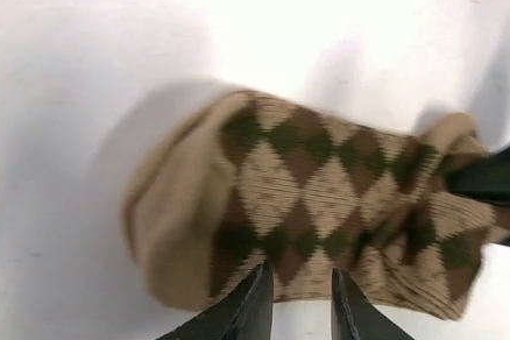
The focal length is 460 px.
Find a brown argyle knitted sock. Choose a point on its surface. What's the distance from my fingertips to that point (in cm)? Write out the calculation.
Where the fingertips would meet: pixel (302, 277), depth ≈ 14.9 cm
Brown argyle knitted sock: pixel (264, 176), depth ≈ 16.3 cm
Forward = object depth − fingertip depth = 16.3 − 14.9 = 1.4 cm
Right of the fingertips ≈ -1.4 cm
Down from the fingertips ≈ -3.4 cm
Total distance = √(forward² + right² + down²) = √(1.4² + (-1.4)² + (-3.4)²) = 3.9 cm
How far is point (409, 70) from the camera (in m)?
0.213
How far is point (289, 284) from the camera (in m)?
0.177
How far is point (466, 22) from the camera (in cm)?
23.2
